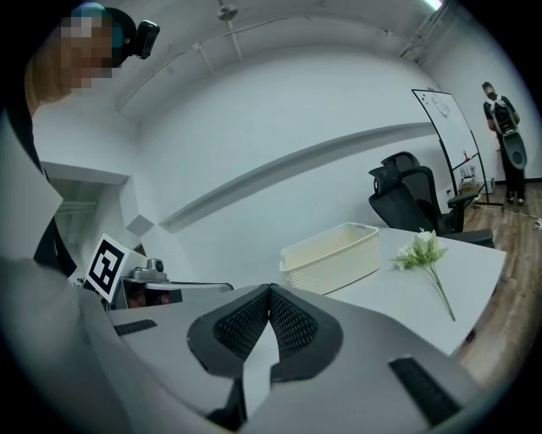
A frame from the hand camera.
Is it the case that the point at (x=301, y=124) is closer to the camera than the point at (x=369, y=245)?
No
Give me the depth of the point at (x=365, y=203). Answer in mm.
Approx. 1098 mm
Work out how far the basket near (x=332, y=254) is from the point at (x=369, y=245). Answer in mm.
Approx. 131 mm
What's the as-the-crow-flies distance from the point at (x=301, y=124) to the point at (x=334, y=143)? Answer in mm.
Approx. 368 mm
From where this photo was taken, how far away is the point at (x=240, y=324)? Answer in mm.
Approx. 69 mm
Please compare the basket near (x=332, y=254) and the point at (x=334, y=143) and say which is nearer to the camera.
The basket near (x=332, y=254)
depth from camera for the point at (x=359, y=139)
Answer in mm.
Approx. 1048 mm
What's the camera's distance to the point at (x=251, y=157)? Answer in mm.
Approx. 1015 mm
